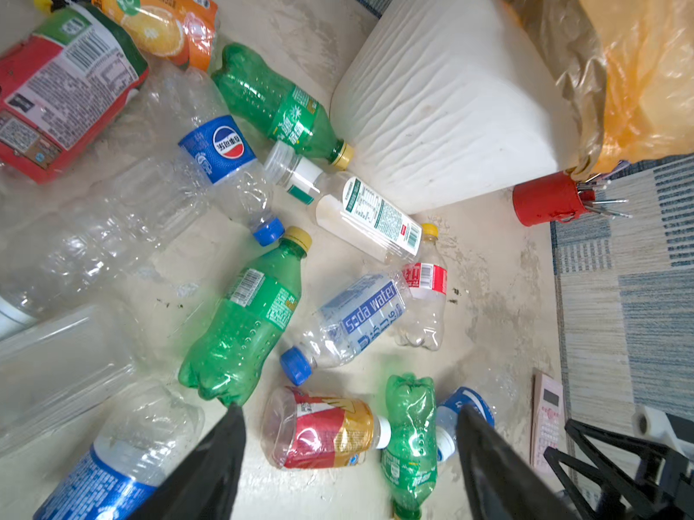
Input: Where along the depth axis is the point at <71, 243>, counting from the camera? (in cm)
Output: 19.0
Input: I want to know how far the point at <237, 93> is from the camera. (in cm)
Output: 27.6
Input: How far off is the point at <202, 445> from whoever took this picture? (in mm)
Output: 77
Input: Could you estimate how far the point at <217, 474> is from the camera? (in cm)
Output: 7.5
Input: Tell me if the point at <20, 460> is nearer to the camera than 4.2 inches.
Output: Nope
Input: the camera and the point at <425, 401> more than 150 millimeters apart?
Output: Yep
